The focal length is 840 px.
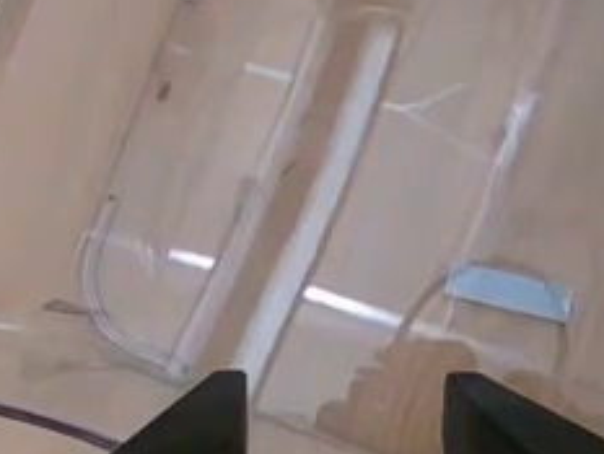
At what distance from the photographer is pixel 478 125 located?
0.791 feet

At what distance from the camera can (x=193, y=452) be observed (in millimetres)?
78

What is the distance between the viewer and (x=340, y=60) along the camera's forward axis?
0.249 metres

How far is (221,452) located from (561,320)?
0.167 meters

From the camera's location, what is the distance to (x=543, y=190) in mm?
236

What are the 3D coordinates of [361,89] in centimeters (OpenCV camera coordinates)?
(1.7, -4.0, 24.7)

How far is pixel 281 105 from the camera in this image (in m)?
0.249

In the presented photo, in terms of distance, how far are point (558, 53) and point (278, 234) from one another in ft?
0.311

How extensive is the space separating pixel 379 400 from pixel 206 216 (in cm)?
7.2

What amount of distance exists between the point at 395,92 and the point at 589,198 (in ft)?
0.204

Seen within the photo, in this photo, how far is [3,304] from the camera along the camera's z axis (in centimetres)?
24.6

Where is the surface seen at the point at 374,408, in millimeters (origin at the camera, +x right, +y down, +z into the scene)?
(20, 50, 229)

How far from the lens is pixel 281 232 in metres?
0.242

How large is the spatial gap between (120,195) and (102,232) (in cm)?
1.2

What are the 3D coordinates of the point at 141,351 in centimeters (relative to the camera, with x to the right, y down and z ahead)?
(-4.6, 3.6, 23.9)

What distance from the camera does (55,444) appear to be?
0.777 ft

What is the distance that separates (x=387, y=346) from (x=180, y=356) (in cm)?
5.9

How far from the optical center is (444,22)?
0.248m
